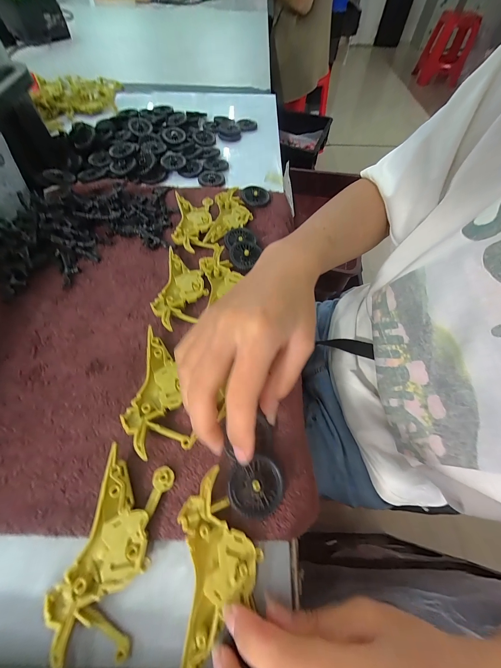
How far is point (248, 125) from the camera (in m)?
0.446
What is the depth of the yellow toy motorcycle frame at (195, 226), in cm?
30.9
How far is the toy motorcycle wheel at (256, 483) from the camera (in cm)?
17.2
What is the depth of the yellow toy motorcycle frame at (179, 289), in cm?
26.0
